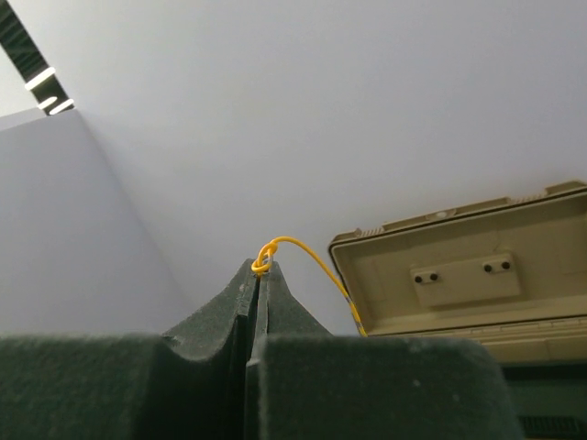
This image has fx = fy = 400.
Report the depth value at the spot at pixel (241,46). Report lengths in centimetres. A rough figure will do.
73

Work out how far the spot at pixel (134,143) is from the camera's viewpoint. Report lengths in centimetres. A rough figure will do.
95

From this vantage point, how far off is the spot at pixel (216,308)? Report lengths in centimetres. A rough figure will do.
9

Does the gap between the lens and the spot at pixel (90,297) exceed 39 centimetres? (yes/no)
Yes

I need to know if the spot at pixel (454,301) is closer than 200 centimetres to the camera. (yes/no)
Yes

